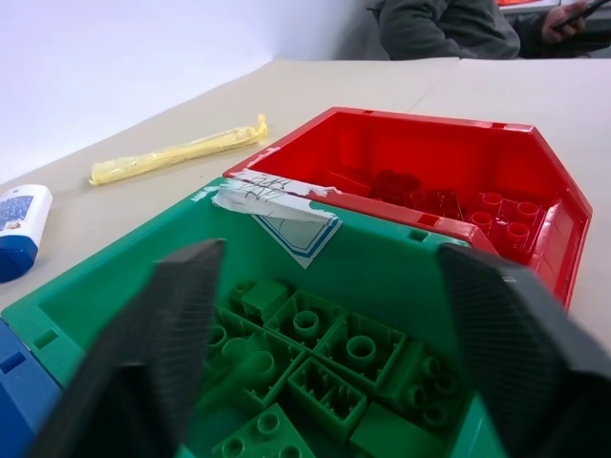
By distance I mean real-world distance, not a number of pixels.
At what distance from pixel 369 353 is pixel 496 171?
14.5 centimetres

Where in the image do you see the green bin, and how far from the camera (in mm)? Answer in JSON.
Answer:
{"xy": [86, 286], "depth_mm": 174}

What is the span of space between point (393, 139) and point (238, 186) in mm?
122

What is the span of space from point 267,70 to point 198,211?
2.315 feet

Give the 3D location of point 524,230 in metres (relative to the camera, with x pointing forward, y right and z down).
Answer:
(0.201, 0.119, 0.000)

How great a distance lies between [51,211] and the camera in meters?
0.41

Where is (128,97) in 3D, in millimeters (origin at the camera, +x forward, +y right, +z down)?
(591, -278, -211)

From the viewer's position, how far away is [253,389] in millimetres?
179

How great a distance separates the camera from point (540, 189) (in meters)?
0.22

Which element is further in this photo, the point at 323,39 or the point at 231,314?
the point at 323,39

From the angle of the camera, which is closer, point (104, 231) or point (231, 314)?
point (231, 314)

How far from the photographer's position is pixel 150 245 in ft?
0.64

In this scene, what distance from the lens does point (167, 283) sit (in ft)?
0.24

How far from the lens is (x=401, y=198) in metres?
0.26

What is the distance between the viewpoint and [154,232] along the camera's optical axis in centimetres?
19.5

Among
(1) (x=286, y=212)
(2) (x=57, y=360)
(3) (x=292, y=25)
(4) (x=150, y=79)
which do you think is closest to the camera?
(2) (x=57, y=360)

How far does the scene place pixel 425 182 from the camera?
0.883ft

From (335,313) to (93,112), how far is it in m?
0.54
